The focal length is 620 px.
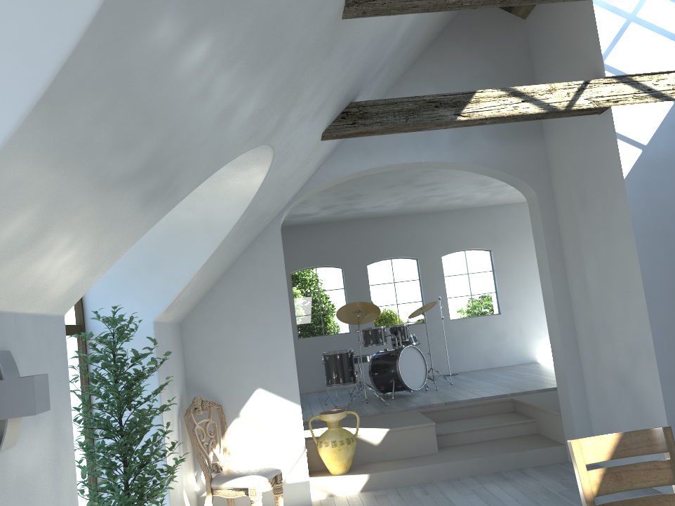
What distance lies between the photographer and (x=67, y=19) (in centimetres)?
140

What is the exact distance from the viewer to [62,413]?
261cm

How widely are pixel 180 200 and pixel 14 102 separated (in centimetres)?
153

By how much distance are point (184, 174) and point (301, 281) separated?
8.49m

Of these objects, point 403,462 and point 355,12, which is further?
point 403,462

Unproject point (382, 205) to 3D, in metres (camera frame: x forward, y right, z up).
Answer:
(10.21, 0.73, 0.77)

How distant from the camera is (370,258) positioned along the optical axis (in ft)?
36.9

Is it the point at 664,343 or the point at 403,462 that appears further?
the point at 403,462

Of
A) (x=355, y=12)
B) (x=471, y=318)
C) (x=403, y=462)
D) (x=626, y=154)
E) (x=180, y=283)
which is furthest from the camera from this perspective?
(x=471, y=318)

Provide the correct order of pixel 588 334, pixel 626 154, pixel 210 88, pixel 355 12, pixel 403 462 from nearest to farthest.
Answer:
pixel 210 88 < pixel 355 12 < pixel 626 154 < pixel 588 334 < pixel 403 462

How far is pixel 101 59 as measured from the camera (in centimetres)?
156

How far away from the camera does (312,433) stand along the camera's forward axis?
622 cm

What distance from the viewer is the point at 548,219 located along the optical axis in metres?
6.20

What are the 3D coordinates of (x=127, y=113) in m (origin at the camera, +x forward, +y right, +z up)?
(1.88, -0.64, 0.42)

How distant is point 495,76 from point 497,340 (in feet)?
20.0

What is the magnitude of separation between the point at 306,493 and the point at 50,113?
4886mm

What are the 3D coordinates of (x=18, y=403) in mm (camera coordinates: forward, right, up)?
(2042, -1048, -493)

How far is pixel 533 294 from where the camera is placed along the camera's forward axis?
11.4 metres

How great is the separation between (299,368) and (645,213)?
7.13 meters

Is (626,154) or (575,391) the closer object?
(626,154)

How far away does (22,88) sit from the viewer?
1447 millimetres

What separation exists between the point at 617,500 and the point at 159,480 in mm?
2669

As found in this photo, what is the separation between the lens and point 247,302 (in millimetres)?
5862
